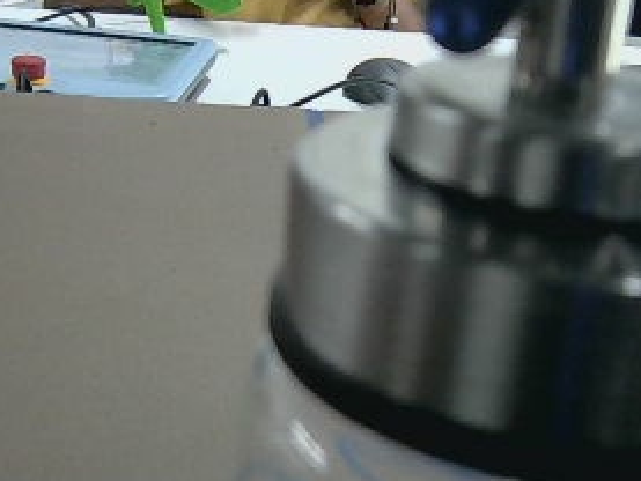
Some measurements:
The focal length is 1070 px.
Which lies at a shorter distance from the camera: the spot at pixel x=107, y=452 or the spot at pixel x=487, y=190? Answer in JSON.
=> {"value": "spot at pixel x=487, y=190"}
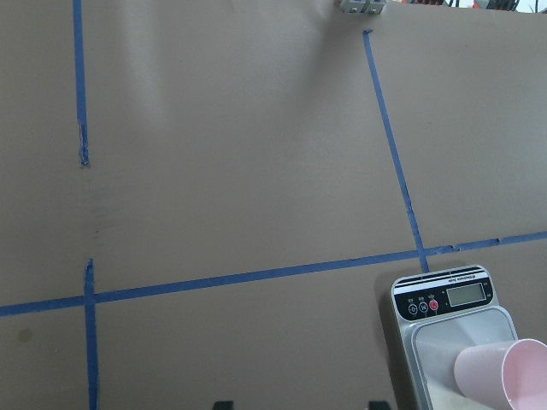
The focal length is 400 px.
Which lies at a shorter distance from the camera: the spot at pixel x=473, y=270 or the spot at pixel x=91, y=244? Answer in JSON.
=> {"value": "spot at pixel x=91, y=244"}
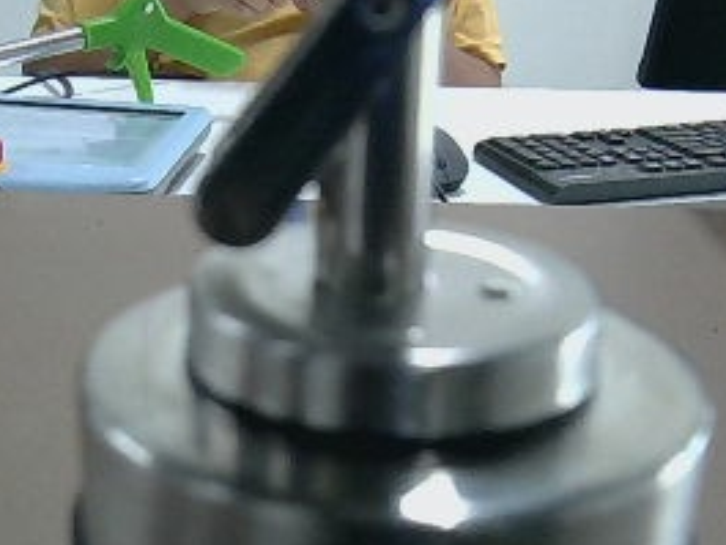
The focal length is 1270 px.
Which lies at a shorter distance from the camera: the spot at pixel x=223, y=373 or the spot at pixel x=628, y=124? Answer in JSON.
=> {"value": "spot at pixel x=223, y=373"}
